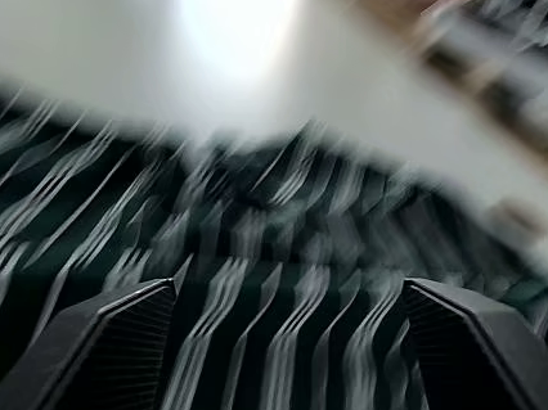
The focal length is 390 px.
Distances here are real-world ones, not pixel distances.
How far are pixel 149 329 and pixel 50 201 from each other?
13.8cm

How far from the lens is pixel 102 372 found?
6.3 cm

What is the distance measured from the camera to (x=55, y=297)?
0.151 metres

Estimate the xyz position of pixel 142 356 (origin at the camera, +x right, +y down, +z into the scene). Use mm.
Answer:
(-28, 32, 80)

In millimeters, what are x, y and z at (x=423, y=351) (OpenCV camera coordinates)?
(35, 34, 85)

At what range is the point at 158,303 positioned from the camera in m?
0.091

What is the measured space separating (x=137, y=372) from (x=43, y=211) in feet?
0.462

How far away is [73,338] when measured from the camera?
0.063 metres

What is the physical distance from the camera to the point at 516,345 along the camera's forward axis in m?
0.057

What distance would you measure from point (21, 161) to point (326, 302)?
0.547 feet

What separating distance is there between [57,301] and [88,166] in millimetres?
90

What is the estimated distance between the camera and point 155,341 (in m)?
0.088

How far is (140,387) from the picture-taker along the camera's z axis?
78mm

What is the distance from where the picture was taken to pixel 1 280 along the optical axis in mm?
149

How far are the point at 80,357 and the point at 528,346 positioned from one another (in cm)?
7.0

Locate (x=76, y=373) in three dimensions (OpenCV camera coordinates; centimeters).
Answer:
(-3.0, 2.5, 5.7)

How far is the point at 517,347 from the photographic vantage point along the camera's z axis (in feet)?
0.187
